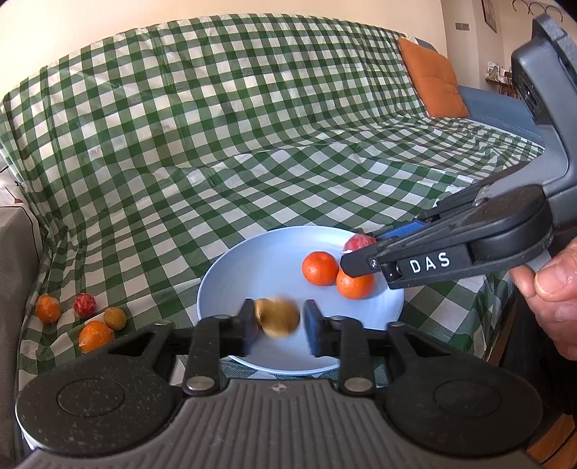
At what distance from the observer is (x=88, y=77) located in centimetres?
40.0

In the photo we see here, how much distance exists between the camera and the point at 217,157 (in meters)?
0.589

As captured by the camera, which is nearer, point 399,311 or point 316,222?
point 399,311

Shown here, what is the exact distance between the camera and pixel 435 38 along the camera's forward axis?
1.147 metres

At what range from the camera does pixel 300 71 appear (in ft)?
2.195

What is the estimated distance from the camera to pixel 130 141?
1.624 feet

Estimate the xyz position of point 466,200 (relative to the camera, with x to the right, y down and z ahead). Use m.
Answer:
(0.130, -0.028, 0.154)

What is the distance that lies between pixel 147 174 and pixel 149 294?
0.324 m

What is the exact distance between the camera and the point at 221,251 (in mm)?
357

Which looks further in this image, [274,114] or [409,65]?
[409,65]

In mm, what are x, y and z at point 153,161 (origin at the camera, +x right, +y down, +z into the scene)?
(-283, -176, 529)

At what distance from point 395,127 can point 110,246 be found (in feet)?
2.678

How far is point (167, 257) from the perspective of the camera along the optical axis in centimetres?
35.3

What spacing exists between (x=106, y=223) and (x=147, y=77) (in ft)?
1.120

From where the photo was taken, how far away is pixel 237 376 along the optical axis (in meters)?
0.197

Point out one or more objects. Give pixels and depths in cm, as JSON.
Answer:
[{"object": "blurred brown fruit", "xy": [278, 318], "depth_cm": 14.2}]

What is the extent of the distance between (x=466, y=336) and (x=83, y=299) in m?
0.409

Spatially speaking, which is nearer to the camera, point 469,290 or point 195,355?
point 195,355
